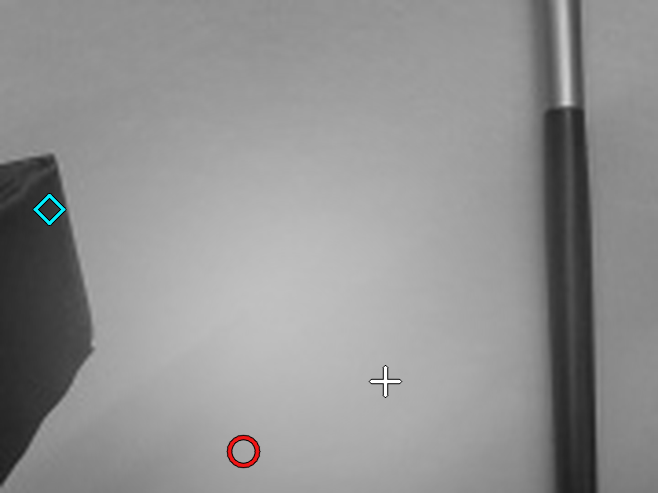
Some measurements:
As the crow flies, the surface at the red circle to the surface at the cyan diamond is 6.2 centimetres.
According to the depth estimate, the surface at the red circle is 13.4 centimetres from the camera.
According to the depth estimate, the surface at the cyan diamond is 8.7 centimetres from the camera.
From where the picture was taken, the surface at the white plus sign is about 13.5 centimetres away.
